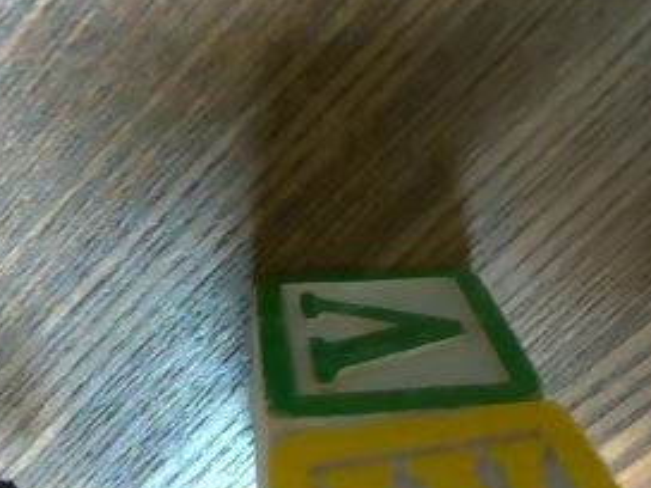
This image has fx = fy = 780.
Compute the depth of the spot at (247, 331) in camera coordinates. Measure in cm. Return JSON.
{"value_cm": 10.5}

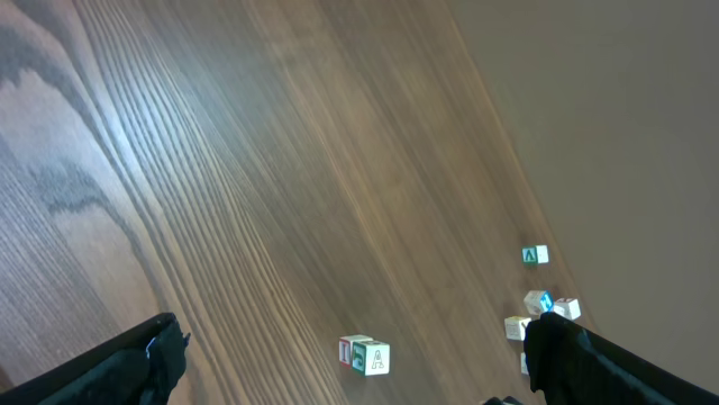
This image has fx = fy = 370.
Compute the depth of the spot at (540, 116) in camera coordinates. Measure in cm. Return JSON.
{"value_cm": 62.0}

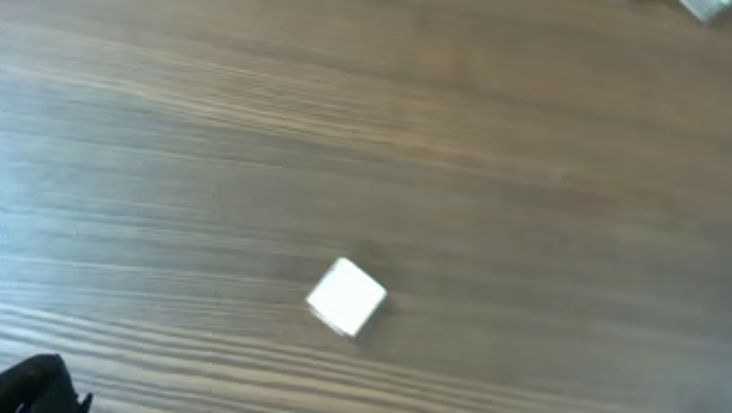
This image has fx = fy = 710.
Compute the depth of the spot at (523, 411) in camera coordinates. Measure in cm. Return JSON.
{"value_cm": 40.9}

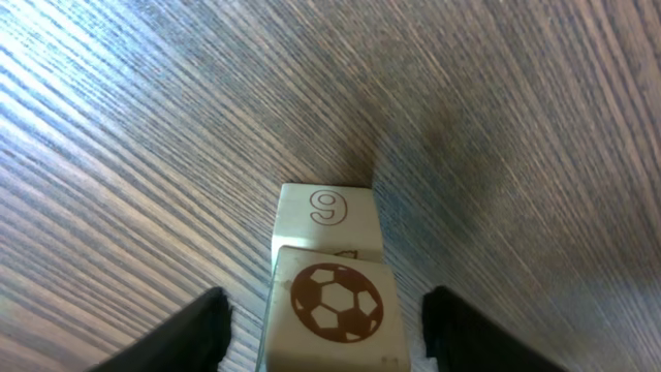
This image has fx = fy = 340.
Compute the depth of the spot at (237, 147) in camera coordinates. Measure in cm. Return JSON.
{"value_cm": 10.6}

